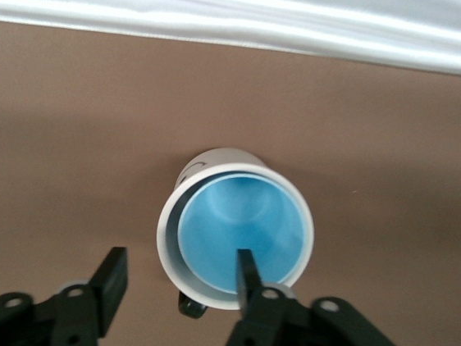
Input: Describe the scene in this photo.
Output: A white mug with a light blue area inside its rim is seen from above against a plain brown surface. Two black gripper fingers reach in from the bottom of the view, one of them overlapping the mug. A shiny, pale silvery strip runs across the top.
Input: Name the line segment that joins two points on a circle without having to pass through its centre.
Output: It is called a chord.
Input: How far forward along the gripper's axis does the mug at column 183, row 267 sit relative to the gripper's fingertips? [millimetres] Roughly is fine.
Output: 28 millimetres.
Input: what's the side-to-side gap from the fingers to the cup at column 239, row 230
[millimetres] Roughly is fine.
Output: Right: 41 millimetres.
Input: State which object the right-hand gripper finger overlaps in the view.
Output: The right-hand gripper finger overlaps the lower part of the mug.
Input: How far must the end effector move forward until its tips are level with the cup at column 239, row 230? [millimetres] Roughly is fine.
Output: 85 millimetres.
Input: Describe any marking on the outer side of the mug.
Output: There are thin dark lines on the pale outer side of the mug, near its upper left.
